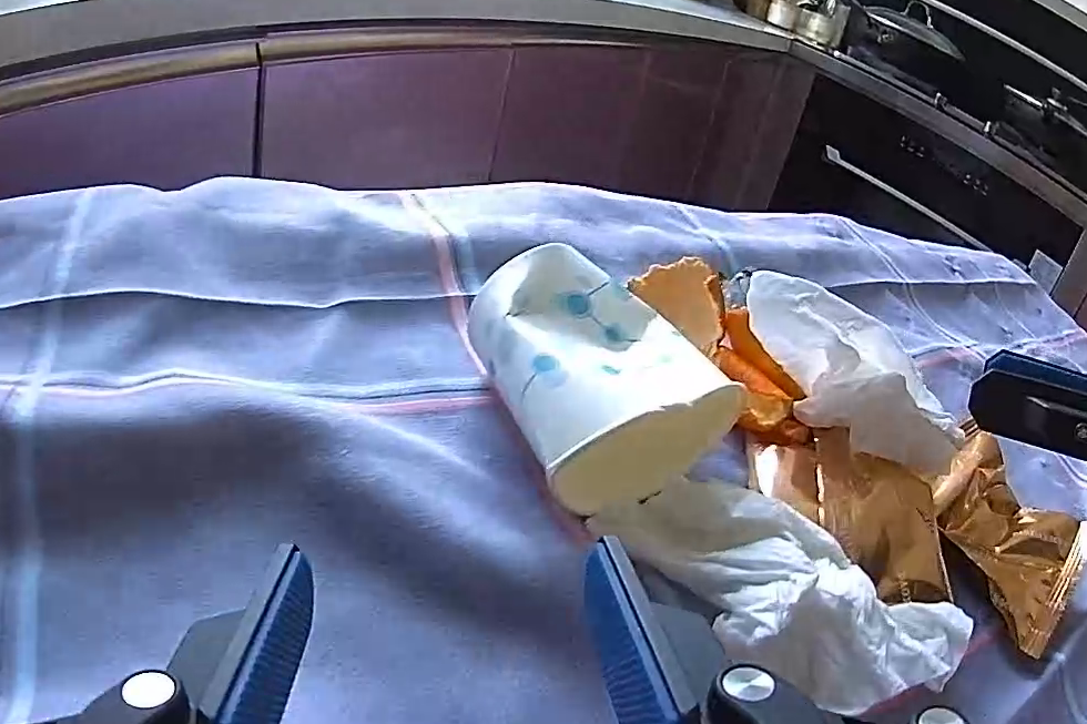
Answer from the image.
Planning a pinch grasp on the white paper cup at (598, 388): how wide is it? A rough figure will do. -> Approximately 0.09 m.
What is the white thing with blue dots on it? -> It is a crumpled paper cup lying on its side.
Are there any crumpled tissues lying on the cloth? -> Yes, there are.
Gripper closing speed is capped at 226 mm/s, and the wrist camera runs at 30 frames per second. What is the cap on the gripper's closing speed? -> 226 mm/s
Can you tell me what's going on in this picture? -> A gripper is poised over a cloth-covered surface in a kitchen, where a paper cup, crumpled tissues, orange peel and shiny brown wrappers are lying.
